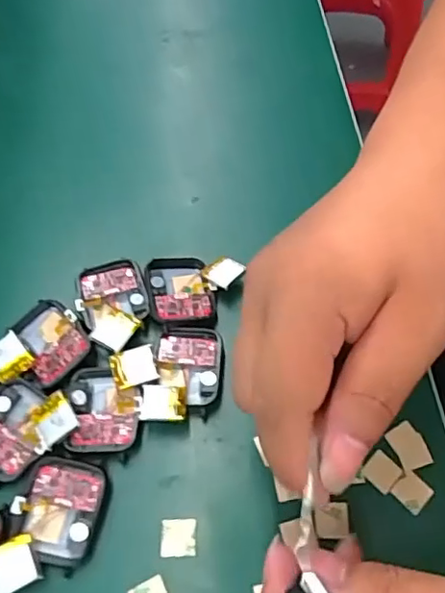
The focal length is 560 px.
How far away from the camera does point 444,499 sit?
276mm

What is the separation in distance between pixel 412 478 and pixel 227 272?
14.3 centimetres

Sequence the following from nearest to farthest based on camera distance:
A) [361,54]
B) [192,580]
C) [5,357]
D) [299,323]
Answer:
[299,323]
[192,580]
[5,357]
[361,54]

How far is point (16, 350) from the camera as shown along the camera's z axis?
303 mm

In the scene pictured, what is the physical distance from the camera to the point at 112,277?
1.085 feet

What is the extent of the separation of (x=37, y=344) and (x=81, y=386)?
0.140ft

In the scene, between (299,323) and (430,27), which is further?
(430,27)

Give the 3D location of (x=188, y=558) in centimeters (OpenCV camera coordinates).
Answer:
(-1.5, 11.9, 27.0)

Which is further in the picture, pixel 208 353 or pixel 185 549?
pixel 208 353

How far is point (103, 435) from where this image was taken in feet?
0.948

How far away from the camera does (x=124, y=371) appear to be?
294 millimetres

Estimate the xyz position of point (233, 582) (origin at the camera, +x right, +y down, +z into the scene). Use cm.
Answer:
(0.5, 12.7, 26.5)

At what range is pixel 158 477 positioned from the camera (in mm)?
288

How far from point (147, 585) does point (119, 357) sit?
0.105m

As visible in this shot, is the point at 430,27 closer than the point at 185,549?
No

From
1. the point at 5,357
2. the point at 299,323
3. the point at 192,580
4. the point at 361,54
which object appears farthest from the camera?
the point at 361,54

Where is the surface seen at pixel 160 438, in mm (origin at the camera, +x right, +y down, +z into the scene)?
(-31, 72, 298)

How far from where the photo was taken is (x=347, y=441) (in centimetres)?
19.7

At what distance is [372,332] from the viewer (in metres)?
0.195

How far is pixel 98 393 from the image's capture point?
0.998ft

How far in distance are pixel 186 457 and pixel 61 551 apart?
0.068 m

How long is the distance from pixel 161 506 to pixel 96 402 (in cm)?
6.2

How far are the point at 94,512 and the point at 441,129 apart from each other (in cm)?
23.4
